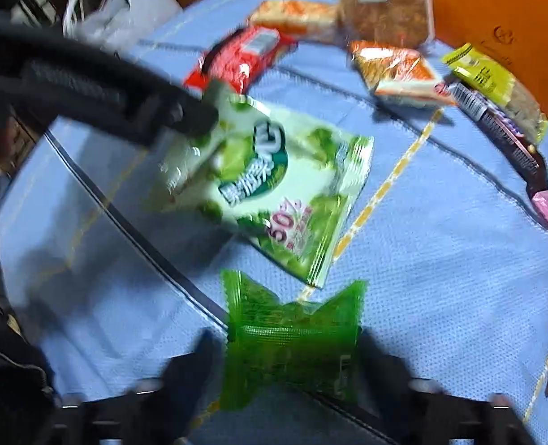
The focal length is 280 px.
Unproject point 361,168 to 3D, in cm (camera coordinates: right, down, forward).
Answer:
(4.7, -3.0, 14.4)

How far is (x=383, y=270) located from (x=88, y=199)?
203 millimetres

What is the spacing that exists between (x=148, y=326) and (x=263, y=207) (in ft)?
0.289

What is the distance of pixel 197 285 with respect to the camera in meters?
0.136

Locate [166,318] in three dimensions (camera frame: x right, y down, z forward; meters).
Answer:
(-0.057, 0.049, 0.131)

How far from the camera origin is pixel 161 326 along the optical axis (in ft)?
0.426

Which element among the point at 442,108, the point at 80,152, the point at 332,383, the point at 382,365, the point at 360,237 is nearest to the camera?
the point at 382,365

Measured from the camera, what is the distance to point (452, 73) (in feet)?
0.556

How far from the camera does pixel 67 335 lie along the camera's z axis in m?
0.134

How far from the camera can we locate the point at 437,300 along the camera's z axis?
0.381 ft

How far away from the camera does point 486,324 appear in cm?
10.6

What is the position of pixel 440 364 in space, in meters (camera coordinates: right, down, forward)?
(0.083, 0.068, 0.105)

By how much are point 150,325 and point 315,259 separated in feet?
0.311

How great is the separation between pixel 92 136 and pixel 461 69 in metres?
0.312

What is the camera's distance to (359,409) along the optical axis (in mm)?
103

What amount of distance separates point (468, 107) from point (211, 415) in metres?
0.258

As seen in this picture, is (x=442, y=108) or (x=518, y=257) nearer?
(x=518, y=257)

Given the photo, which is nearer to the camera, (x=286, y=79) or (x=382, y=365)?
(x=382, y=365)

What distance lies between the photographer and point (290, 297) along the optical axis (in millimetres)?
128

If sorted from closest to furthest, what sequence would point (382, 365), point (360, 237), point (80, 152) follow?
point (382, 365) → point (360, 237) → point (80, 152)

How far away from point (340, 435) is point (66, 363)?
0.175 metres

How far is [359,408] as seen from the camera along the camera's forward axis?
4.07 inches

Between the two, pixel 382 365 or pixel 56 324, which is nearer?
pixel 382 365
